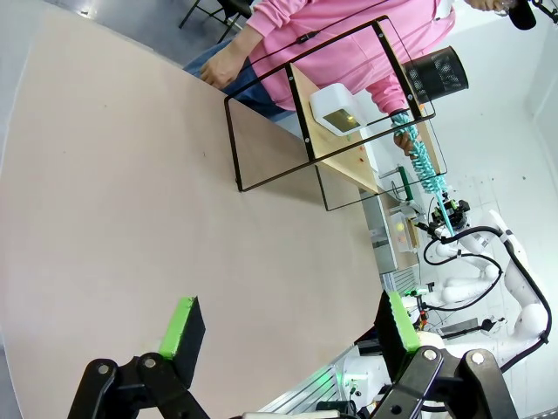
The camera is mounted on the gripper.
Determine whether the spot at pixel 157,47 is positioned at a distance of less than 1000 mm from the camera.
nope
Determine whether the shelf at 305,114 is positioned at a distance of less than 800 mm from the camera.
yep
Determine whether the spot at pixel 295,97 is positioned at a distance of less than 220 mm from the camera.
nope
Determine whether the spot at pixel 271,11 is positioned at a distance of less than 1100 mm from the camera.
yep
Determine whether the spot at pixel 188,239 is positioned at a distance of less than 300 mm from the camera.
nope
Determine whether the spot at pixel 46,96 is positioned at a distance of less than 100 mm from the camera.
nope
